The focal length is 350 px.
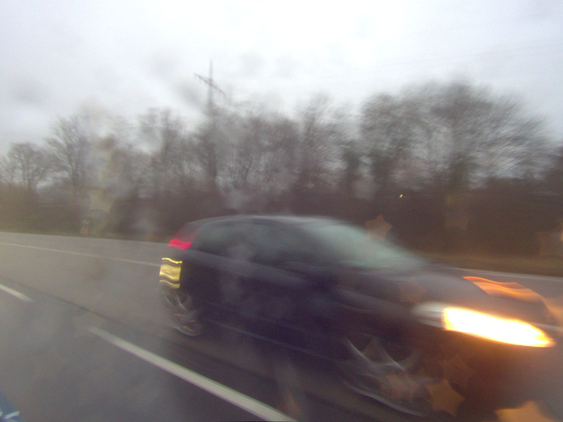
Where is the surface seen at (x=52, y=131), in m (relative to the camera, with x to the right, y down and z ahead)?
(-41.14, -13.90, 60.80)

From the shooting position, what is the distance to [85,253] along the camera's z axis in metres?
13.1

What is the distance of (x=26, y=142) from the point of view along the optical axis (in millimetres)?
65831

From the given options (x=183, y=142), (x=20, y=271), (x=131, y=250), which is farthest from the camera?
(x=183, y=142)

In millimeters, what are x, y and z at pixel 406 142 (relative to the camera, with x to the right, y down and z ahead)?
(9421, -5075, 27193)

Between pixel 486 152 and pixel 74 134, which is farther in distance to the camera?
pixel 74 134

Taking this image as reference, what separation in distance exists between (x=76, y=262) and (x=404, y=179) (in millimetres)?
13584

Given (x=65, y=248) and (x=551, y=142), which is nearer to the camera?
(x=65, y=248)

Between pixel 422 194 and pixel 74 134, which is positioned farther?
pixel 74 134

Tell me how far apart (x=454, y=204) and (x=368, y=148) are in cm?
1524

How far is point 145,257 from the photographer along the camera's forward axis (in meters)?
11.6

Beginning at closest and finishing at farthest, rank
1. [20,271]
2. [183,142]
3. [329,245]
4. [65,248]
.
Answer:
[329,245], [20,271], [65,248], [183,142]

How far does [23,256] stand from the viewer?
12.3 meters

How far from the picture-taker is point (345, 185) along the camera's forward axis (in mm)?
21101

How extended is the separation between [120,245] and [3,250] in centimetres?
479

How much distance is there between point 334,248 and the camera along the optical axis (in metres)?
4.46

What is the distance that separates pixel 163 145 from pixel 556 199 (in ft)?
92.0

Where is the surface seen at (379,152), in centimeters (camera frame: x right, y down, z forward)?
(783, -456, 2851)

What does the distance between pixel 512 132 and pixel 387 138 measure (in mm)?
12175

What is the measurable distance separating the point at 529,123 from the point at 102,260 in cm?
4038

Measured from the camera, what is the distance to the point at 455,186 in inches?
678

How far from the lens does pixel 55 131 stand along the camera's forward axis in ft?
202

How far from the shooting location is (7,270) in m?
9.06
